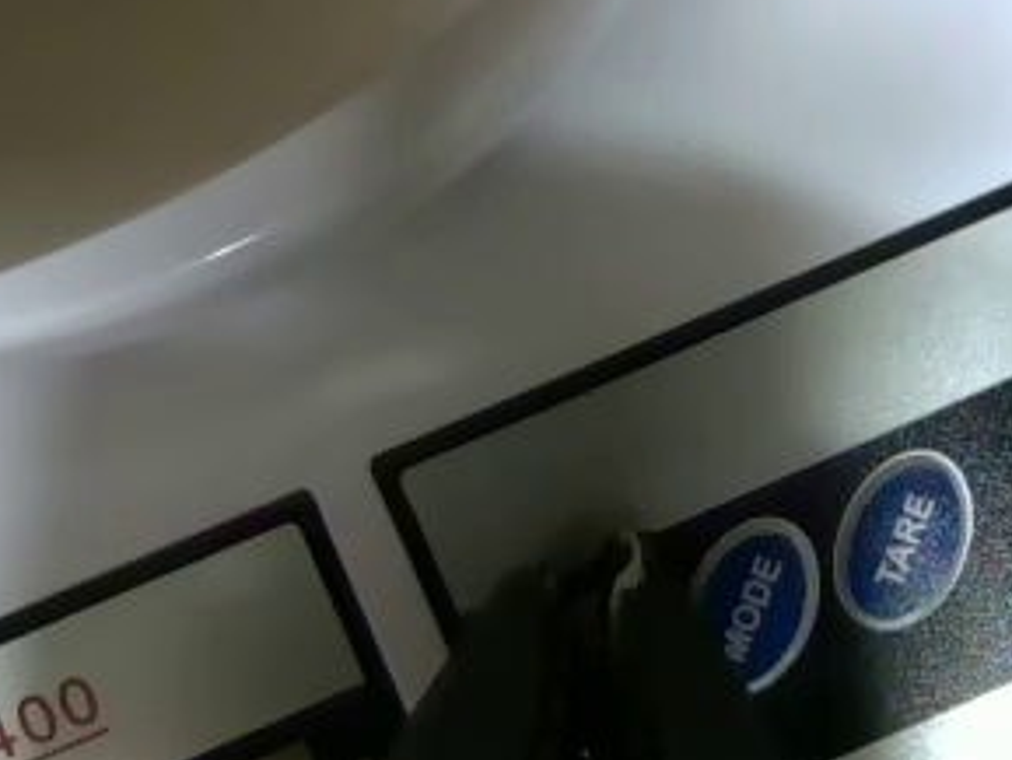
| width of the blue TARE button located at (908, 520) | 1.1cm |
| camera-to-scale distance | 9.6cm |
